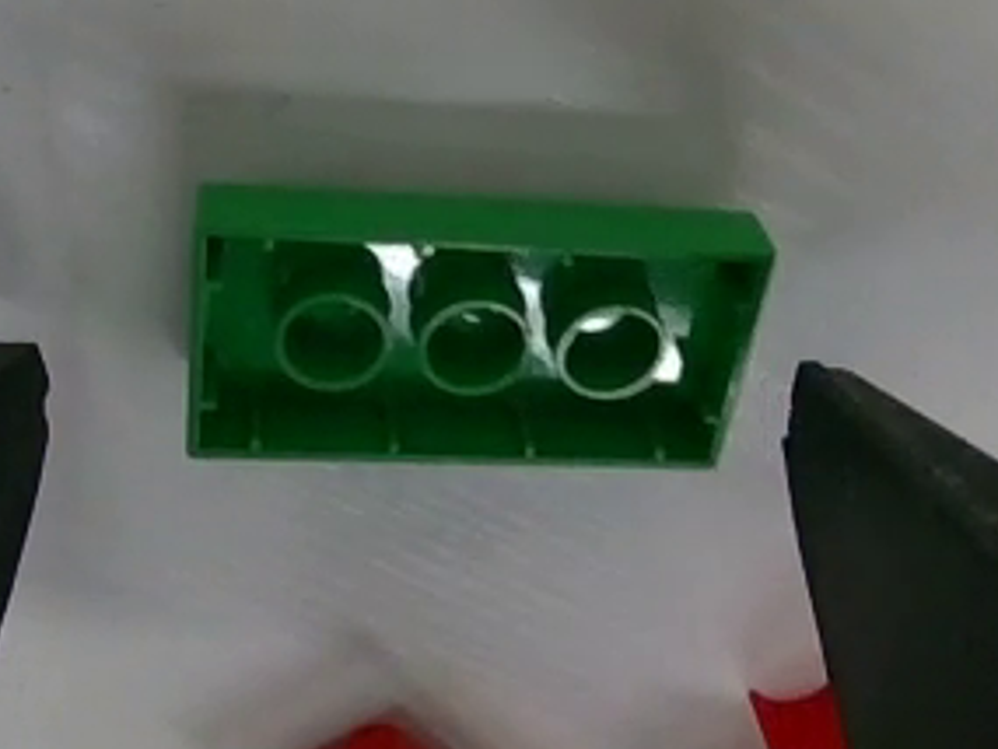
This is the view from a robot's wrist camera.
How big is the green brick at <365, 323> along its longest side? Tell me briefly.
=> Around 0.062 m long.
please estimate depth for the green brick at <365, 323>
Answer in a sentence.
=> I'd say 0.156 m.
